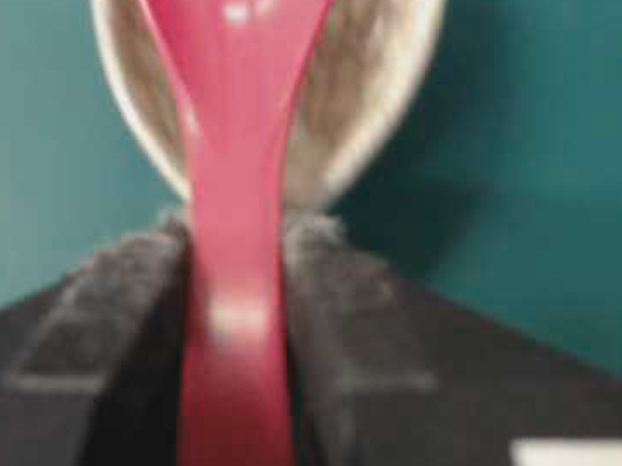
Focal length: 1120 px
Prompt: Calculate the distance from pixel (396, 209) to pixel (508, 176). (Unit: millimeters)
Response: 22 mm

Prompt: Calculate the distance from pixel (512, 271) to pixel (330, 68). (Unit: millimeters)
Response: 50 mm

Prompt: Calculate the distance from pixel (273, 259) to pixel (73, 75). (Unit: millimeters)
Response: 88 mm

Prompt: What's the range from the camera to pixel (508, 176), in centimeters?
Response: 21.2 cm

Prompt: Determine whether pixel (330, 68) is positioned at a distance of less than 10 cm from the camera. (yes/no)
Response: no

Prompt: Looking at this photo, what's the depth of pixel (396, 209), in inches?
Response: 8.3 in

